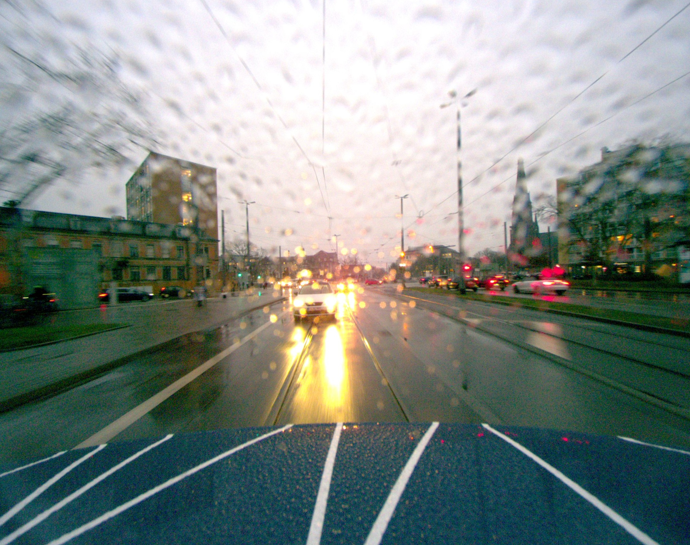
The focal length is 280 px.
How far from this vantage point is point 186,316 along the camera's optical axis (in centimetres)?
1386

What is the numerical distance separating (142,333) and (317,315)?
5991 mm

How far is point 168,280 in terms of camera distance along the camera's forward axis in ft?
183

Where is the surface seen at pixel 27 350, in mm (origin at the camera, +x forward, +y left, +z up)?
(7227, 8313, -2033)

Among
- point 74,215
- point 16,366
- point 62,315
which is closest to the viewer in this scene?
point 16,366

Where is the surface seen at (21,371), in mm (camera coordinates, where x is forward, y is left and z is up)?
(5422, 6387, -1947)

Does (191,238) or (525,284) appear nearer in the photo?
(525,284)

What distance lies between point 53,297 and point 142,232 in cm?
4104

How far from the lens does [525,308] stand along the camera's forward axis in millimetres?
12193

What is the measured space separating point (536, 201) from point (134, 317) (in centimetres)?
6020

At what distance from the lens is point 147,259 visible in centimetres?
5326

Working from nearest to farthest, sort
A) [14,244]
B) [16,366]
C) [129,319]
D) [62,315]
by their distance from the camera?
1. [16,366]
2. [129,319]
3. [62,315]
4. [14,244]

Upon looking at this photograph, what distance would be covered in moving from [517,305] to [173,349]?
13.9 meters

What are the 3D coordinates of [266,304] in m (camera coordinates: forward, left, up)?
(18.85, 5.27, -2.20)

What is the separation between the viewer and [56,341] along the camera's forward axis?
805cm

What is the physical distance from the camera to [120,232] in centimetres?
5013

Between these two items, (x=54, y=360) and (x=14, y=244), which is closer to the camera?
(x=54, y=360)

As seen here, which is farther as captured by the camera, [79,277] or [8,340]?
[79,277]

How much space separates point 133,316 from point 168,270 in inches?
2132

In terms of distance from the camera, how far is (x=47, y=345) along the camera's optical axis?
7590 millimetres

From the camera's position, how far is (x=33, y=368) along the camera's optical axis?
5.63m

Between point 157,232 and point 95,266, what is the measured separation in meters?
41.5

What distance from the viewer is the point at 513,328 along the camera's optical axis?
8463mm
